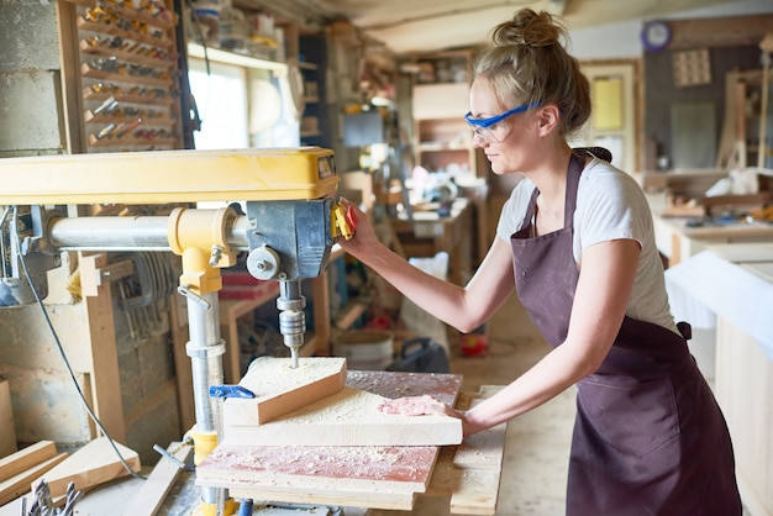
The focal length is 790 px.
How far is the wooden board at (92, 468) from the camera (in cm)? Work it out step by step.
Opposite edges: (31, 488), (135, 451)
Physical span ≈ 27.2 cm
Span in the image = √((135 - 31)² + (488 - 451)²) = 110 px
Distance = focal length · physical span / span in the image = 790 · 27.2 / 110 = 195.3 cm
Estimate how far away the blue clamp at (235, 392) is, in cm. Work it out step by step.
Opposite edges: (209, 394), (255, 394)
Physical span ≈ 8.0 cm
Span in the image = 255 - 209 = 46 px
Distance = focal length · physical span / span in the image = 790 · 8.0 / 46 = 137.4 cm
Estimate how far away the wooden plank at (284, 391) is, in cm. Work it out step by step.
Opposite edges: (238, 384), (344, 384)
Physical span ≈ 19.2 cm
Span in the image = 344 - 238 = 106 px
Distance = focal length · physical span / span in the image = 790 · 19.2 / 106 = 143.1 cm
